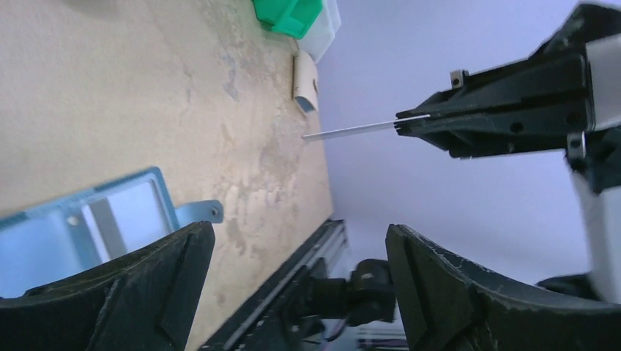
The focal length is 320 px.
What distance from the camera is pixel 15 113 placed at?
6.87 inches

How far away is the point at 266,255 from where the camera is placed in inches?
16.71

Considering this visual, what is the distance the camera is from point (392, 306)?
44.6 cm

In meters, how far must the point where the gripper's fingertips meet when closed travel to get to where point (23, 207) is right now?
0.156

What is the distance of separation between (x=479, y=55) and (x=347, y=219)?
1.526ft

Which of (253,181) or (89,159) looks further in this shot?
(253,181)

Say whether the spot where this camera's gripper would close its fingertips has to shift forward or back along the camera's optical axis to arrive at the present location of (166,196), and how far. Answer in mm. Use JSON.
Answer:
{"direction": "forward", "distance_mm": 114}

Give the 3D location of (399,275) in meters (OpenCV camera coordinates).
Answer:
(0.034, 0.039, 0.126)

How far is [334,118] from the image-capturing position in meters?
0.766

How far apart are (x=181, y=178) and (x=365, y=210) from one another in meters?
0.552

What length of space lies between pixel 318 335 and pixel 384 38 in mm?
622

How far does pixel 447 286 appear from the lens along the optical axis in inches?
3.27

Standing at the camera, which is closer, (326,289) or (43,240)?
(43,240)

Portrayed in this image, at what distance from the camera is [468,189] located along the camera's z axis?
27.38 inches

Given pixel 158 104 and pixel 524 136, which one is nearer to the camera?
pixel 524 136

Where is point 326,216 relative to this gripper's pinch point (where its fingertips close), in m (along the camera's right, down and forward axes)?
(0.033, 0.063, 0.545)

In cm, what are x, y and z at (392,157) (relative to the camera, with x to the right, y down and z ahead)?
(18.3, -4.5, 73.7)

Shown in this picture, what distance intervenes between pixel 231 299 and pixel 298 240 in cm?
20.3

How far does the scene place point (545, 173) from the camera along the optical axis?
2.112ft

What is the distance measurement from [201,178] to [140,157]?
73 millimetres

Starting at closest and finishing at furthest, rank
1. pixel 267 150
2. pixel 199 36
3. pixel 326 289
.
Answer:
pixel 199 36 < pixel 267 150 < pixel 326 289

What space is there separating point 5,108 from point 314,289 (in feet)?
1.416

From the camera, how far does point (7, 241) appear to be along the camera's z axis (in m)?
0.156

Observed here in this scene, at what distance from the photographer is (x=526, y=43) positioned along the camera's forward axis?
2.044 feet

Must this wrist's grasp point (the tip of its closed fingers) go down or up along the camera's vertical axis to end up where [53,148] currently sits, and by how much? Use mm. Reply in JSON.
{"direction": "up", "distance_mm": 42}

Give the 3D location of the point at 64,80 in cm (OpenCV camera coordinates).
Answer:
(-16.1, -6.2, 20.1)

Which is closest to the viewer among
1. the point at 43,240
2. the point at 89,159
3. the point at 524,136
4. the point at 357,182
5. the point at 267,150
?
the point at 43,240
